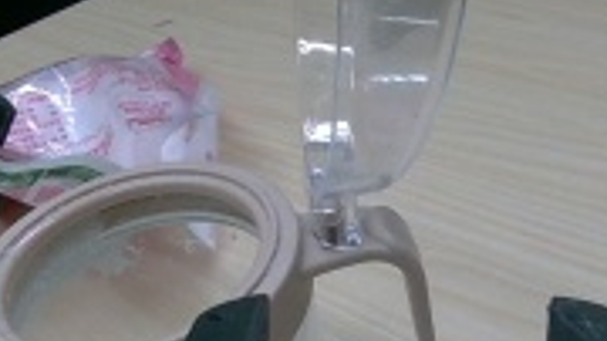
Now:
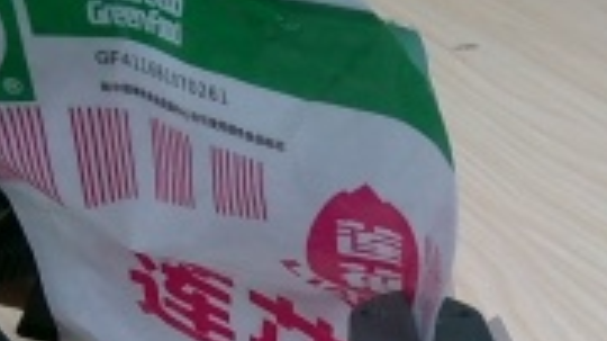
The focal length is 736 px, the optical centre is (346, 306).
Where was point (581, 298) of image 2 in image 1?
[250, 158]
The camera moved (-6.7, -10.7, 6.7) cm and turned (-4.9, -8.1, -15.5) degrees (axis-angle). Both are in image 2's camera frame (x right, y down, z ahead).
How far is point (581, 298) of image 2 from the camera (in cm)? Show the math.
Match in image 1: (250, 158)
Lens distortion: small
Without the rotation = (250, 158) rotated by (4.9, 8.1, 15.5) degrees = (405, 86)
Disparity in y = 86 - 298 = -212 px
Pixels from centre = 86 - 306 = -220 px
Depth = (focal length · move down - pixels from centre · move ahead) / disparity = (736 · (-10.7) - (-220) · 6.7) / (-212) = (-7875.2 - (-1474)) / (-212) = -6401.2 / (-212) = 30.2 cm
